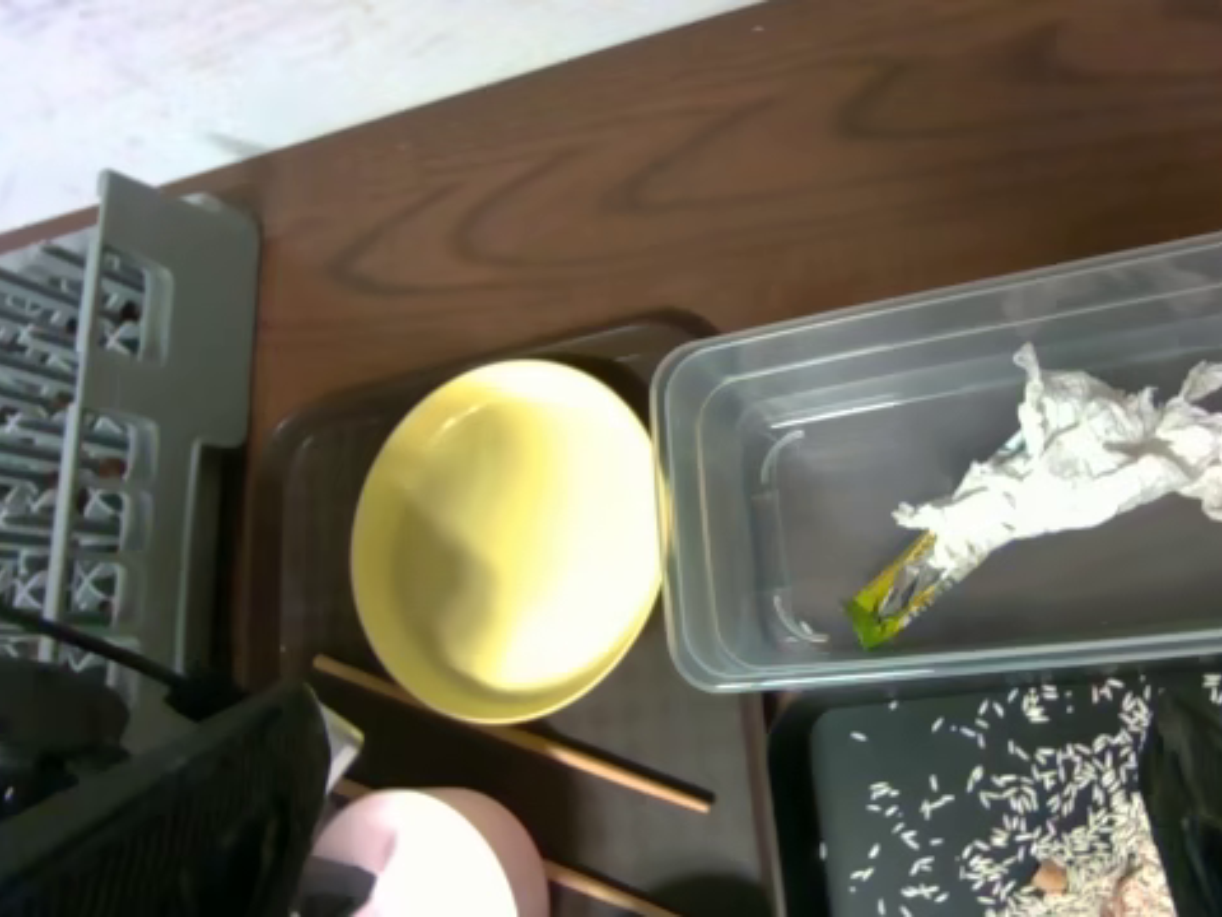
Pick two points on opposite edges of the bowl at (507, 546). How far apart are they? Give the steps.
Real size ≈ 18.5 cm
Opposite edges: (506, 362), (506, 722)
Apparent size = 722 - 362 = 360 px
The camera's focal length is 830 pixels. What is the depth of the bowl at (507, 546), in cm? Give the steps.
Depth = focal length * real size / apparent size = 830 * 18.5 / 360 = 42.7 cm
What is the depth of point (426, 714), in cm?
43.6
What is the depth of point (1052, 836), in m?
0.335
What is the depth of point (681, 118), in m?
0.470
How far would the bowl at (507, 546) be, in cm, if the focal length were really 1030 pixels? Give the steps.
Depth = focal length * real size / apparent size = 1030 * 18.5 / 360 = 52.9 cm
